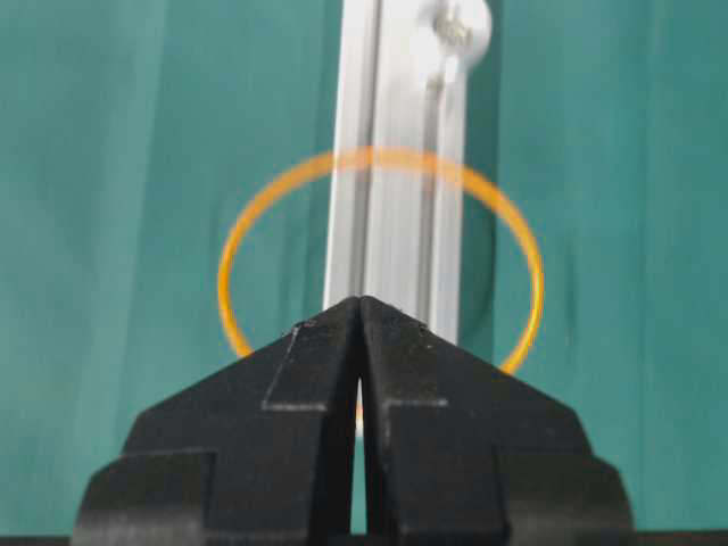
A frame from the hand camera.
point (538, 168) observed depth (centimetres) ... 36.7
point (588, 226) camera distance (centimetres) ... 36.5
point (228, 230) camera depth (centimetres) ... 35.3
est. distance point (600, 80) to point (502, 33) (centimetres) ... 5.5
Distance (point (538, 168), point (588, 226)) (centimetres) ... 3.8
